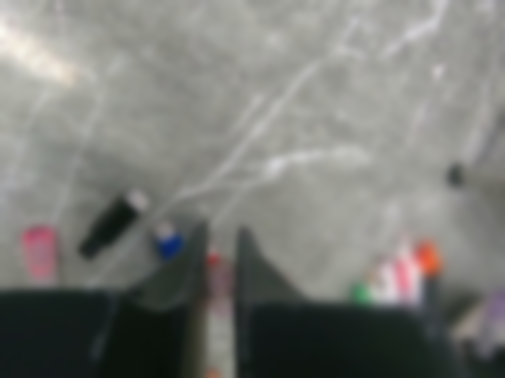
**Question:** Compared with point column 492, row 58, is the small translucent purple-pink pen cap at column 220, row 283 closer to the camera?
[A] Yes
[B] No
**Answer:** A

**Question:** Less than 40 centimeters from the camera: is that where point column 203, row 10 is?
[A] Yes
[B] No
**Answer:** A

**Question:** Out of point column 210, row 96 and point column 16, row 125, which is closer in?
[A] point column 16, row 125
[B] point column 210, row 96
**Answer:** A

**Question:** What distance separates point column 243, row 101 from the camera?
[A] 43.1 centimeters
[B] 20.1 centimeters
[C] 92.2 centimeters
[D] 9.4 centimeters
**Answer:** B

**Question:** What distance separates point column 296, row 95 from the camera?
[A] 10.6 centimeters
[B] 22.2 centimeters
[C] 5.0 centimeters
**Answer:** B

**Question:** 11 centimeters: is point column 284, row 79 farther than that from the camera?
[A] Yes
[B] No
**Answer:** A

